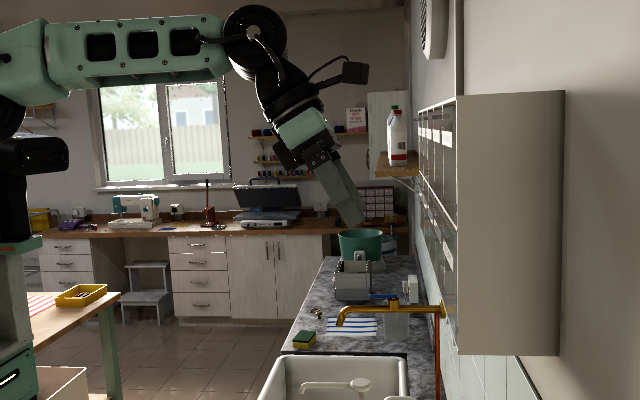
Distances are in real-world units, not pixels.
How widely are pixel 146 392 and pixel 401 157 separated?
97.15 inches

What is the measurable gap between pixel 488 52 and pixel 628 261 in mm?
490

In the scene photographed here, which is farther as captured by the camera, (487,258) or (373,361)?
(373,361)

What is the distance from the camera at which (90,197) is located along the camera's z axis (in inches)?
189.80

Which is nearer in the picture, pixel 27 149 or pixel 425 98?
pixel 27 149

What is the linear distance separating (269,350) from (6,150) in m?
3.31

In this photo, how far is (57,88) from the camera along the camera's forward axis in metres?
0.58

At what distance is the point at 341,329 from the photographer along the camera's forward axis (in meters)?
2.00

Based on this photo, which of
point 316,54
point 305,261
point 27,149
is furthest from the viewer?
point 316,54

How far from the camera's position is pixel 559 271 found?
1.438 feet

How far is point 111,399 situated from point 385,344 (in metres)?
1.61

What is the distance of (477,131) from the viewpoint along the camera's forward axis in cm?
43.0

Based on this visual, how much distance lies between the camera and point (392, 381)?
175.9cm

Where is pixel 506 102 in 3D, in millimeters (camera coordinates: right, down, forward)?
(157, -82, 423)

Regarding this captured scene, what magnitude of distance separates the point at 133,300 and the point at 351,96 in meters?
2.59

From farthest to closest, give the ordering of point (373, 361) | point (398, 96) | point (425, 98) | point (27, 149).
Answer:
point (398, 96)
point (425, 98)
point (373, 361)
point (27, 149)

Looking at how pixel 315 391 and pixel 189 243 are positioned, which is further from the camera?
pixel 189 243

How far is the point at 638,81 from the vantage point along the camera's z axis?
0.29m

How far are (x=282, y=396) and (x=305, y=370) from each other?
0.12 m

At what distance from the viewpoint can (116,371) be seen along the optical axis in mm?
2617

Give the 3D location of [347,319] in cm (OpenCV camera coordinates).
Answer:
(11.5, 49.8, 209.9)

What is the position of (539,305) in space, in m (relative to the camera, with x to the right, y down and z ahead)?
(0.194, 0.093, 0.445)

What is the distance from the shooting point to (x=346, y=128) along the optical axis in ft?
14.42
